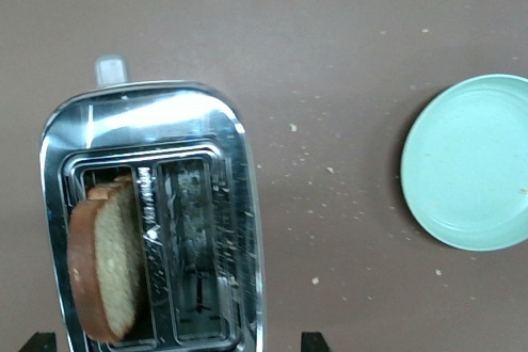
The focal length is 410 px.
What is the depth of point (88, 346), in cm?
30.9
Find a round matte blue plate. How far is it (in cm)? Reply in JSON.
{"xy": [474, 148], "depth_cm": 47.3}
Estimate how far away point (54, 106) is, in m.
0.461
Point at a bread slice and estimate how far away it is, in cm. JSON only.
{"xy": [104, 243], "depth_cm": 27.5}
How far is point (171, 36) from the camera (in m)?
0.453
